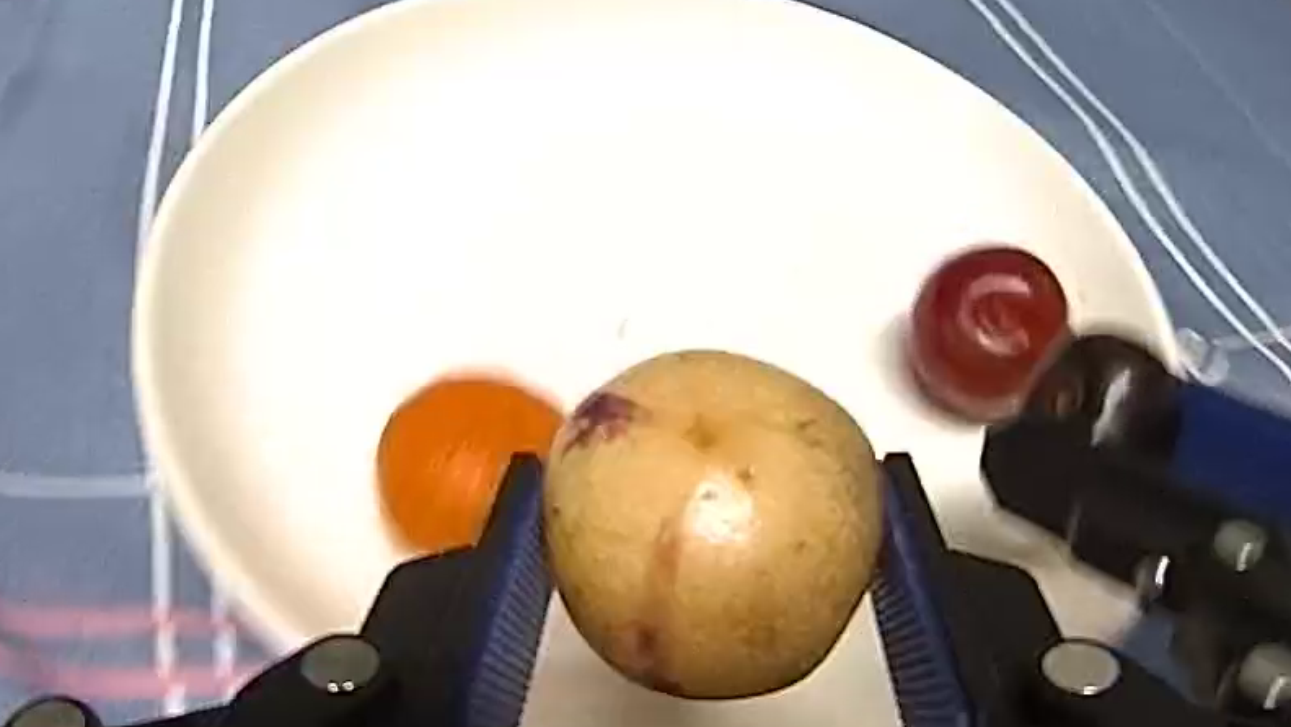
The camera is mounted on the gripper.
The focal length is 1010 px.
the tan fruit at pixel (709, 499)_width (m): 0.04
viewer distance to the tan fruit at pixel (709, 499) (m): 0.10
